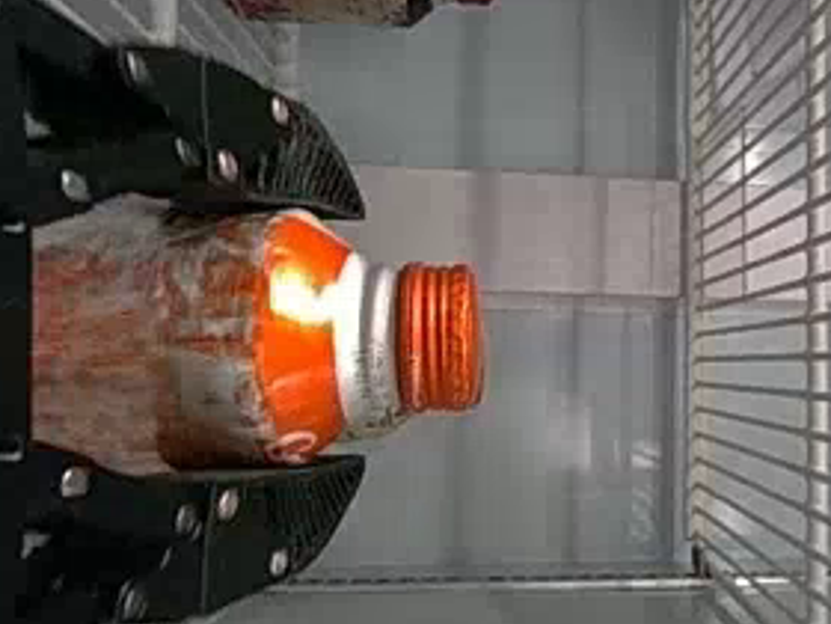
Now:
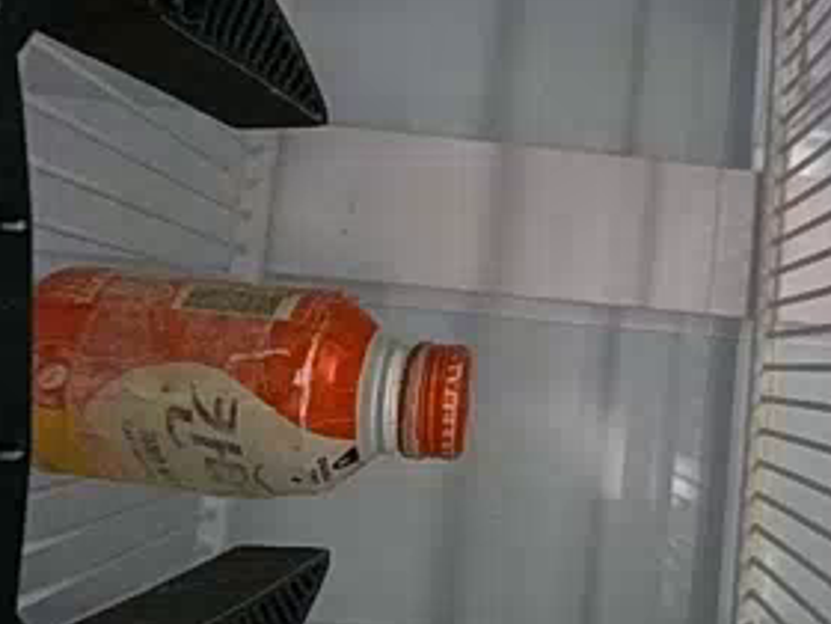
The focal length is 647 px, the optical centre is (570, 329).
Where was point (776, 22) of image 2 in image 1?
[688, 62]
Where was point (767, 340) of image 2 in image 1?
[696, 313]
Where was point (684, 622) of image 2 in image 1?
[648, 540]
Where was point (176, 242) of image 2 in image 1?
hidden
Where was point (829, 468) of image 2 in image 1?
[753, 410]
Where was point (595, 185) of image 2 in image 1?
[555, 199]
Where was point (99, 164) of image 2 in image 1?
hidden
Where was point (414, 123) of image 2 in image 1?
[404, 156]
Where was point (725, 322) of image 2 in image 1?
[664, 302]
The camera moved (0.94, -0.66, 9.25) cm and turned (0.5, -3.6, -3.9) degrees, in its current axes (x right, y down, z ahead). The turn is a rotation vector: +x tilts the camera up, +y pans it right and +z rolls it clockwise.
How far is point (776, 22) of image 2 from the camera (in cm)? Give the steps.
Match in image 1: (688, 62)
Lens distortion: small
Without the rotation = (688, 62) rotated by (-0.5, 3.6, 3.9) degrees = (748, 75)
Shift in y = 75 - 22 = 53 px
Pixels from centre = 75 - 329 = -254 px
Depth = (focal length · move down - pixels from centre · move ahead) / shift = (647 · (-0.66) - (-254) · 9.25) / 53 = (-427.02 - (-2349.5)) / 53 = 1922.48 / 53 = 36.3 cm
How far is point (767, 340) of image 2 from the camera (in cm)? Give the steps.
Match in image 1: (696, 313)
Lens distortion: small
Without the rotation = (696, 313) rotated by (-0.5, 3.6, 3.9) degrees = (739, 329)
Shift in x = 739 - 767 = -28 px
Pixels from centre = 739 - 570 = 169 px
Depth = (focal length · move right - pixels from centre · move ahead) / shift = (647 · 0.94 - 169 · 9.25) / (-28) = (608.18 - 1563.25) / (-28) = -955.07 / (-28) = 34.1 cm
